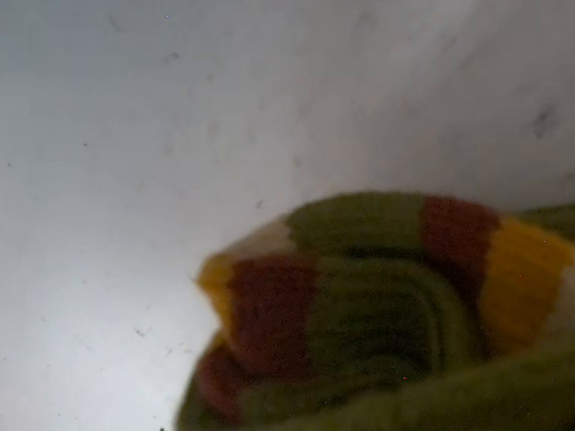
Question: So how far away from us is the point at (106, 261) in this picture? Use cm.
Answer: 14.1

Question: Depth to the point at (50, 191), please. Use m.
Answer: 0.141

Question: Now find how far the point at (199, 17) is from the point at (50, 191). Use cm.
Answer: 7.5

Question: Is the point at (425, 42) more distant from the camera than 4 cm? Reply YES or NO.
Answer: YES.

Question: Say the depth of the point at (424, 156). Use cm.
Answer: 7.2

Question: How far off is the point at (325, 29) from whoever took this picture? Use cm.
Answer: 7.5

